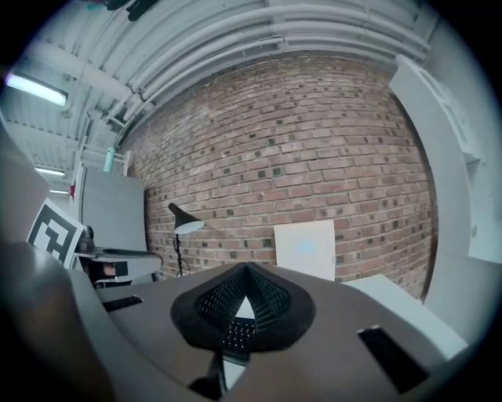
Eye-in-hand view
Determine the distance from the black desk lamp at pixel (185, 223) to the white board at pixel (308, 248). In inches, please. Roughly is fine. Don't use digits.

Twenty inches

